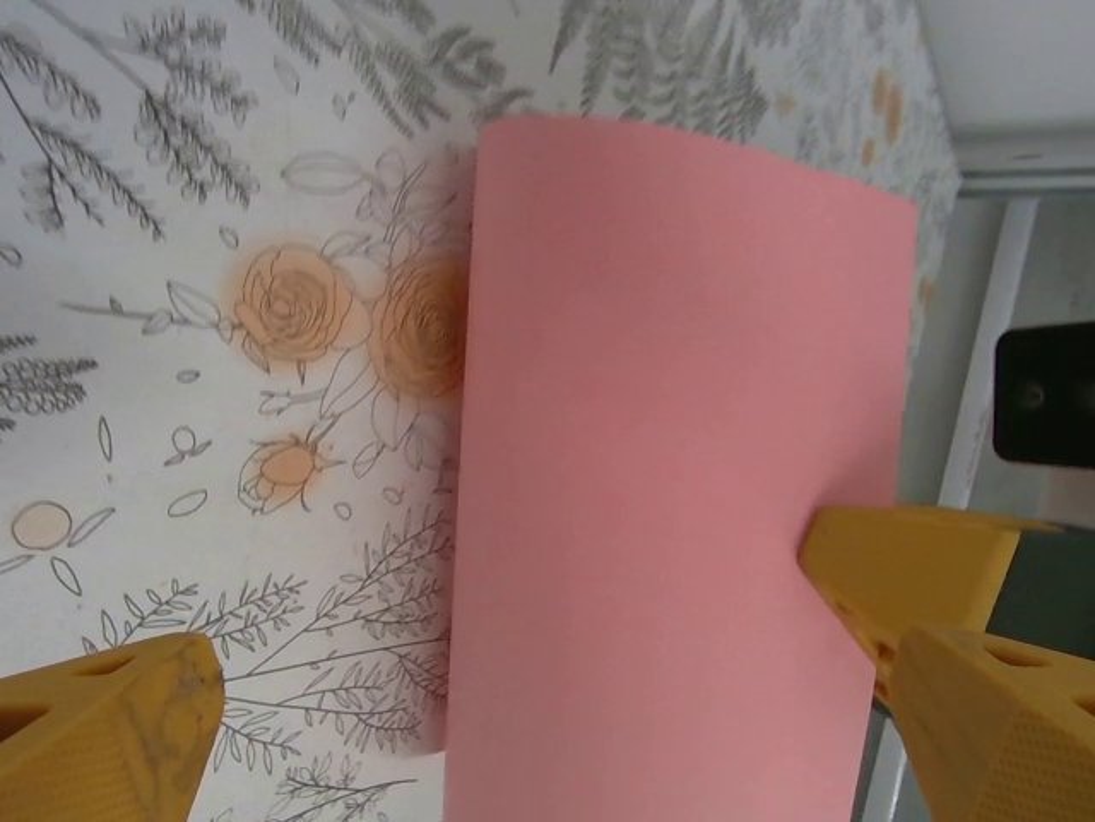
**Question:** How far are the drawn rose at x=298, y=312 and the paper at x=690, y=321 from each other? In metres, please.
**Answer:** Approx. 0.088 metres.

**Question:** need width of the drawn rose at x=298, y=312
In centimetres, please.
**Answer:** Approx. 2.8 centimetres.

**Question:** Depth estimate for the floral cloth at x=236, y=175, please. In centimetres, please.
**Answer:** Approx. 13.8 centimetres.

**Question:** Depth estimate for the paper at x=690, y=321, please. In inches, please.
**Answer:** Approx. 5.4 inches.

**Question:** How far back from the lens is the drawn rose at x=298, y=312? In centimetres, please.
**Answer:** Approx. 15.5 centimetres.

